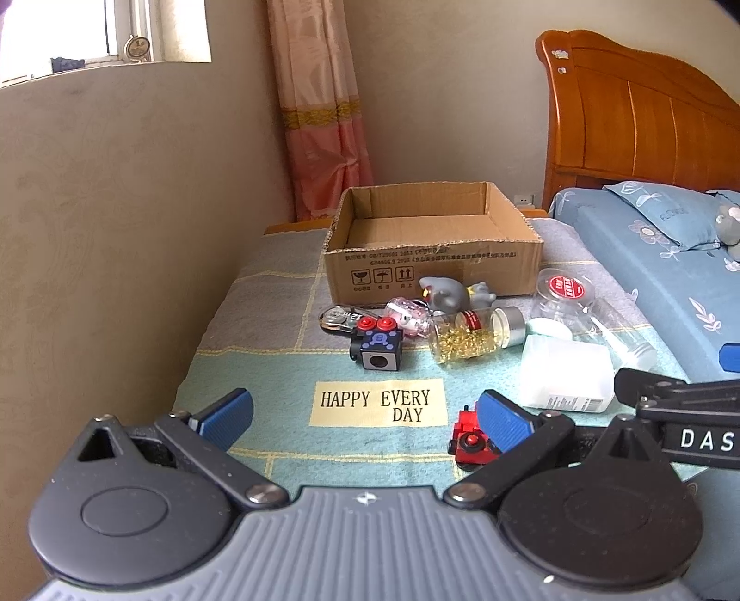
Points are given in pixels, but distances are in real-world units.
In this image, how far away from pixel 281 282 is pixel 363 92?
3.131 feet

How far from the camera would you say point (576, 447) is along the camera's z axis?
8.2 centimetres

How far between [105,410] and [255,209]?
57.1 cm

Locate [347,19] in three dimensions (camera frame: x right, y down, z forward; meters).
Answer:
(-0.066, -1.025, 0.887)

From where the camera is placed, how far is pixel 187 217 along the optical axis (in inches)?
18.25

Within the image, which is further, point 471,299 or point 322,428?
point 471,299

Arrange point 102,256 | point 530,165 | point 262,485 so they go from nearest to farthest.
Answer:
point 262,485 → point 102,256 → point 530,165

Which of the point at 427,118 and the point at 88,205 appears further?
the point at 427,118

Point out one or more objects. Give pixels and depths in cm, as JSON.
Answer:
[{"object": "pink toy", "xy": [410, 318], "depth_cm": 35.2}, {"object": "grey figurine", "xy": [446, 293], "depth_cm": 33.1}, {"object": "red toy car", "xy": [470, 441], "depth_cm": 22.8}, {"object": "white bottle", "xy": [566, 377], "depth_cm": 24.7}, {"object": "open cardboard box", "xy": [434, 273], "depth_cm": 37.6}]

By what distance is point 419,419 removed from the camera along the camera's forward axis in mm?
283

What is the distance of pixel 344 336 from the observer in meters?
0.38

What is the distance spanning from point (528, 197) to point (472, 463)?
1.32 metres

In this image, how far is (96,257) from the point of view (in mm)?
282

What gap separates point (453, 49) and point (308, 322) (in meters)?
1.15

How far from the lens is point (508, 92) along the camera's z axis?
1.01 m

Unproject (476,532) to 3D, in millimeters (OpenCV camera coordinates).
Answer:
(19, 38, 48)

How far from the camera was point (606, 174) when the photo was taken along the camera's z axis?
966 mm

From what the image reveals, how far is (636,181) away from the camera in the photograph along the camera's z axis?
34.03 inches
